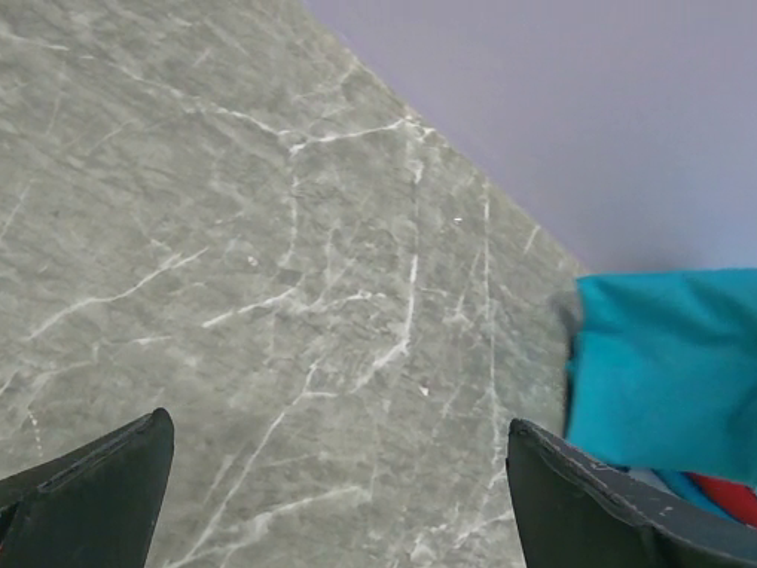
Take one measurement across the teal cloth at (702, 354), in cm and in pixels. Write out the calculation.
Actual span ≈ 18.4 cm
Opposite edges: (702, 272), (702, 472)
Span in pixels = 472 - 272 = 200 px
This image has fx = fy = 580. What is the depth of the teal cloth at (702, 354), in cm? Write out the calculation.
Distance = focal length * actual span / span in pixels = 580 * 18.4 / 200 = 53.4 cm
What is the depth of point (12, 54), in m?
0.345
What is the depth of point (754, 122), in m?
0.530
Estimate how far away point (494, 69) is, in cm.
54.2
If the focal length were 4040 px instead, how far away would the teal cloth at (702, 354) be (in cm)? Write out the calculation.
Distance = focal length * actual span / span in pixels = 4040 * 18.4 / 200 = 371.7 cm
